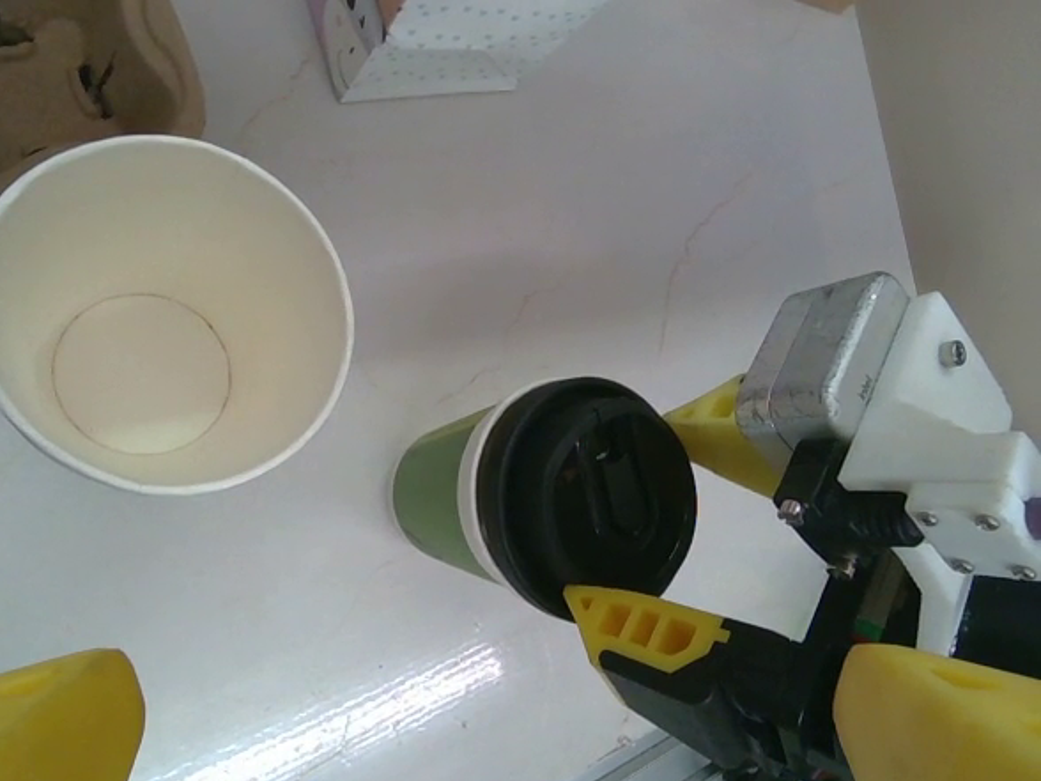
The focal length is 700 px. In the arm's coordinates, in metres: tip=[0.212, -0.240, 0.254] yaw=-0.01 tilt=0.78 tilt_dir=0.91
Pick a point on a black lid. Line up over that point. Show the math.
Black lid: pixel (586, 479)
Where the gripper would land: (199, 578)
Error right in the image: about 0.100 m
Error up in the image: about 0.036 m
Image right, in the arm's axes = (cos(yaw), sin(yaw)) = (cos(-0.01), sin(-0.01)) = (1.000, -0.010)
Image up, in the arm's axes = (-sin(yaw), cos(yaw)) = (0.010, 1.000)
Move = error right * image right + error up * image up = 0.100 * (1.000, -0.010) + 0.036 * (0.010, 1.000) = (0.100, 0.035) m
New position = tip + move = (0.212, -0.240) + (0.100, 0.035) = (0.312, -0.205) m
Distance to move = sqrt(0.100^2 + 0.035^2) = 0.106 m
Lined up before the move (within 0.02 m)? 0.106 >= 0.02, so no
